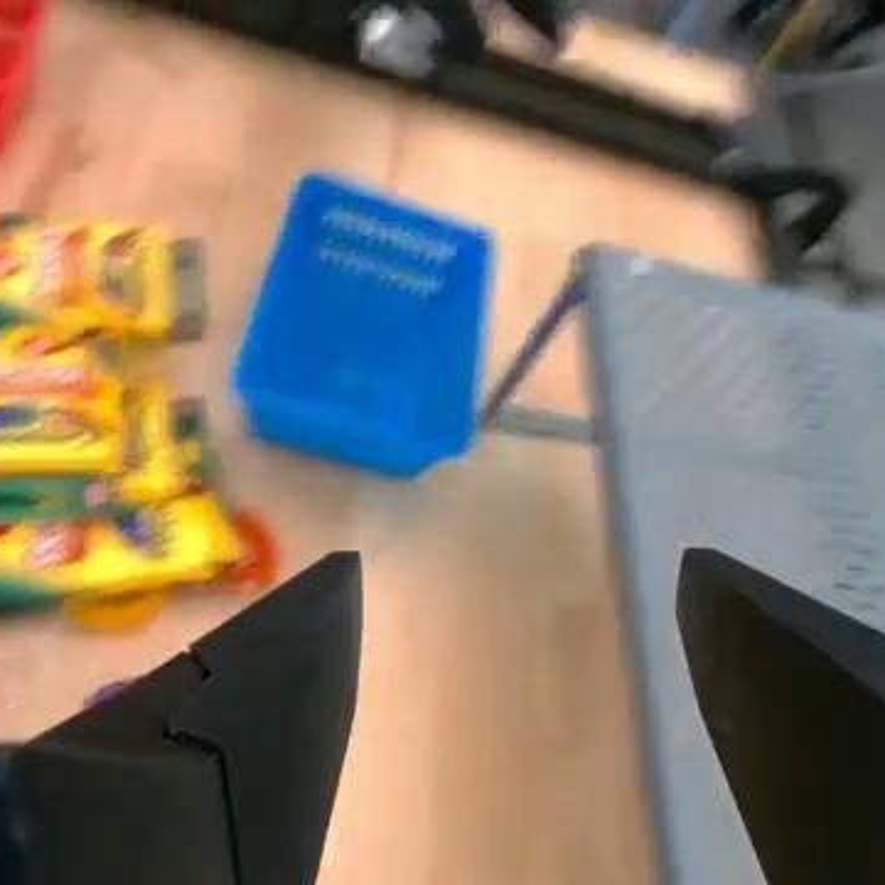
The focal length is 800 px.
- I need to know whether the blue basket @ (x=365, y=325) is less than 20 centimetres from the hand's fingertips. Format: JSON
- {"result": false}
